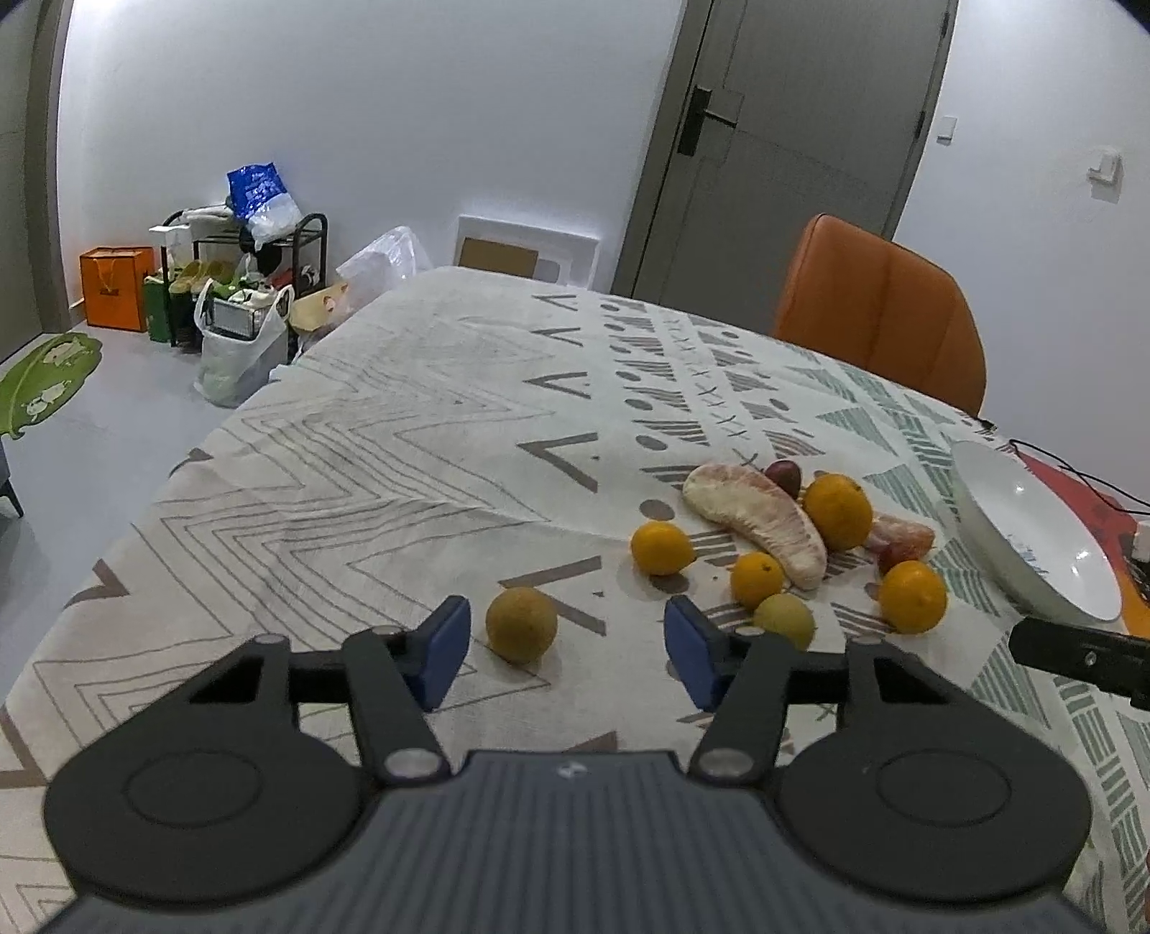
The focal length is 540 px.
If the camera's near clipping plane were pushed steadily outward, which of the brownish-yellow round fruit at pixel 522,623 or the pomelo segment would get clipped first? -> the brownish-yellow round fruit
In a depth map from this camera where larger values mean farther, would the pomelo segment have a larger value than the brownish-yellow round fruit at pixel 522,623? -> yes
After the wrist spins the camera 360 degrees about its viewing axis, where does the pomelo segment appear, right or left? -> right
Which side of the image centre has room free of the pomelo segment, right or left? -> left
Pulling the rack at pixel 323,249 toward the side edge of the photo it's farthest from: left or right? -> right
